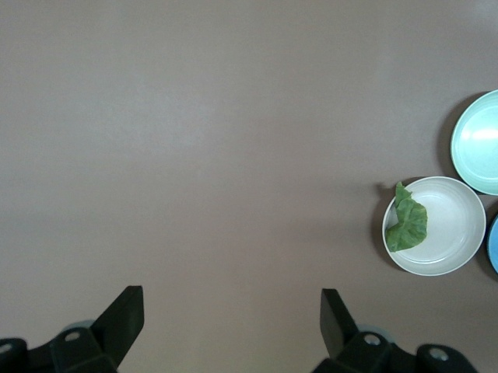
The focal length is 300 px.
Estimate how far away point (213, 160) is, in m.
0.597
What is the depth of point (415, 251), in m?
0.602
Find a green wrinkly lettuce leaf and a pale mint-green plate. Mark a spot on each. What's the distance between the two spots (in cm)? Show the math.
Green wrinkly lettuce leaf: pixel (408, 233), depth ~ 58.9 cm
Pale mint-green plate: pixel (475, 139), depth ~ 56.9 cm
Offset in the image plane ~ 21.6 cm
Depth offset = 58.9 - 56.9 = 2.0 cm
Straight-line distance = sqrt(offset in the image plane**2 + depth offset**2) = sqrt(21.6**2 + 2.0**2) = 21.7 cm
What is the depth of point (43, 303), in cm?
64.9
